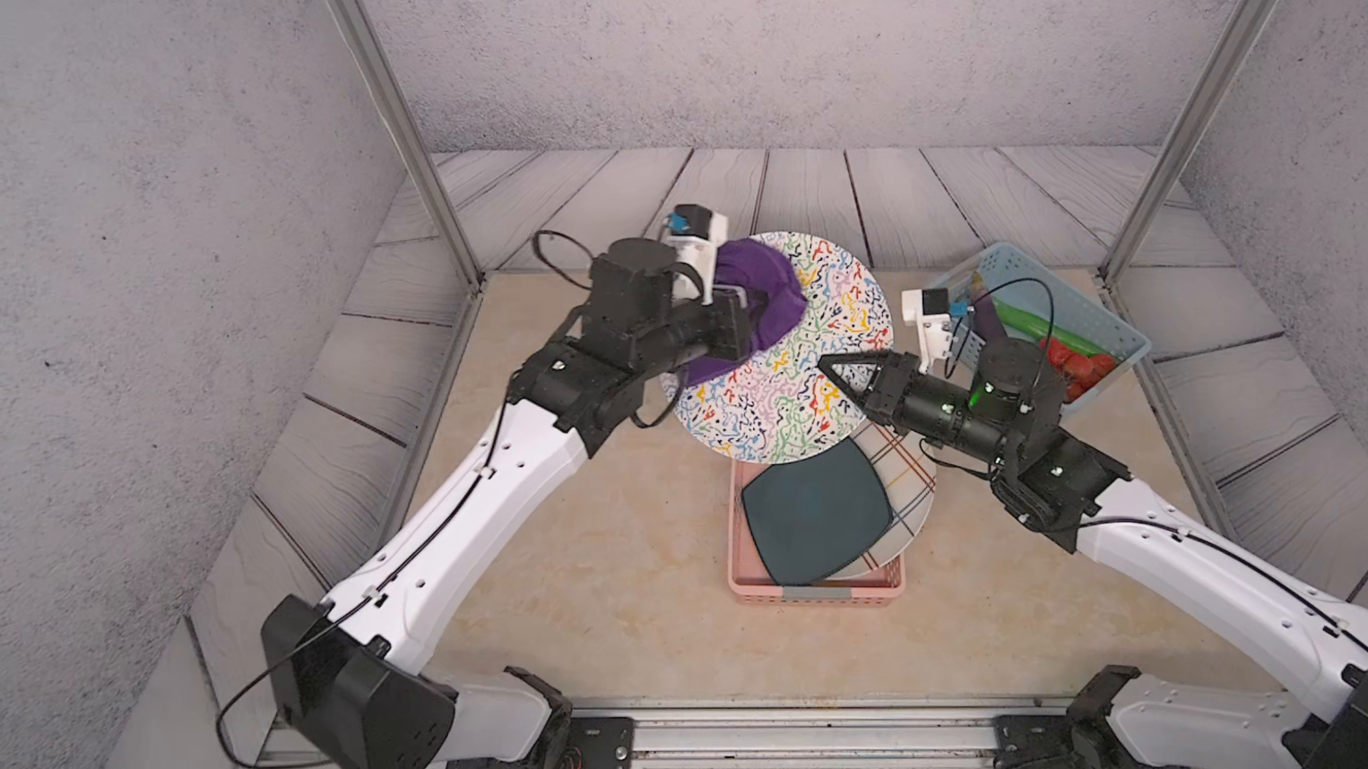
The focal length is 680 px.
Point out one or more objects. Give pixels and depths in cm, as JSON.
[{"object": "purple eggplant", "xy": [985, 320], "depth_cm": 114.2}]
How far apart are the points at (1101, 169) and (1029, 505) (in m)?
0.771
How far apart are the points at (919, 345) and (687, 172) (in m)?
0.602
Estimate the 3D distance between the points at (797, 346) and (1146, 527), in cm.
34.7
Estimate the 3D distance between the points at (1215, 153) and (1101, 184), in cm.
16.7
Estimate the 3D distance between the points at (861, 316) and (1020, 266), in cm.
58.4
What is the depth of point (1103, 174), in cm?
111.8
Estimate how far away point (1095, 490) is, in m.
0.540
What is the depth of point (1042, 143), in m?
1.075
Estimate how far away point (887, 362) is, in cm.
65.7
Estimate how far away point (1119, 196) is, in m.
1.157
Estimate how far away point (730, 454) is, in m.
0.686
